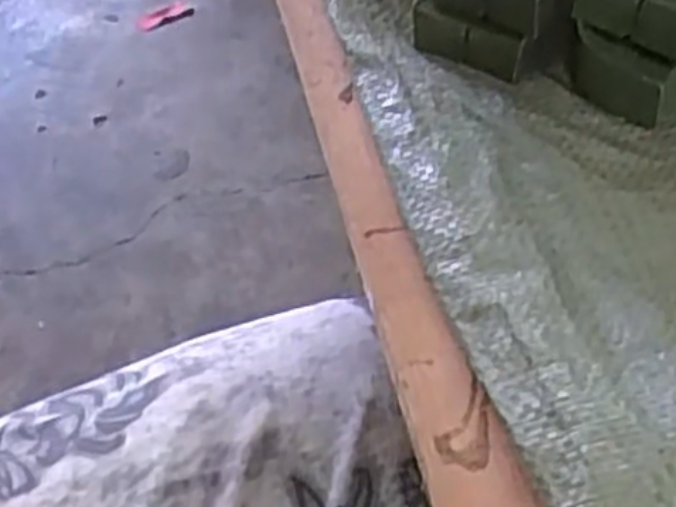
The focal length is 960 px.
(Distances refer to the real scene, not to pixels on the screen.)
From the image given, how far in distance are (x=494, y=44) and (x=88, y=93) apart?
3.502 feet

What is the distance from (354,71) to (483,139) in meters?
0.06

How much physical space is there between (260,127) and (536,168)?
3.167 ft

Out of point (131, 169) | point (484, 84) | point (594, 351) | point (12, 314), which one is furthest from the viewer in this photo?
point (131, 169)

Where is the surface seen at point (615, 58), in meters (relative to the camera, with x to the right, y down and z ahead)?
(0.100, -0.070, 0.345)

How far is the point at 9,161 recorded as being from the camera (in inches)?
50.30

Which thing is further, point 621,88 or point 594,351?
point 621,88

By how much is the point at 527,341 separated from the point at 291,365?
0.17m

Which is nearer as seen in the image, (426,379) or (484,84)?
(426,379)

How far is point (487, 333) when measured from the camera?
0.965 ft

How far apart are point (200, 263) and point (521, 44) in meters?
0.82

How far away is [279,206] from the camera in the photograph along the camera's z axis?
1.20 meters

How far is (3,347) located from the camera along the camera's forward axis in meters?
1.11

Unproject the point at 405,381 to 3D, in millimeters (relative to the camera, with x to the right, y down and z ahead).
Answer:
(21, 40, 300)

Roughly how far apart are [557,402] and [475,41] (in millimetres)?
151

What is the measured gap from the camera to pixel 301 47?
1.274 feet

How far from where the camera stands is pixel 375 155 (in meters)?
0.35

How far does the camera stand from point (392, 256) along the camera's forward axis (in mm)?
328

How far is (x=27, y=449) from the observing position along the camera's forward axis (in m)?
0.43

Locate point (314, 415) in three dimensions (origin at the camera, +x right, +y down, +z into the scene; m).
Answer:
(-0.010, 0.072, 0.425)

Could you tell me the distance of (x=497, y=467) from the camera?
0.28 metres

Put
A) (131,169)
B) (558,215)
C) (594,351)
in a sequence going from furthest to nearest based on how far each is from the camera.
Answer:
(131,169) > (558,215) > (594,351)
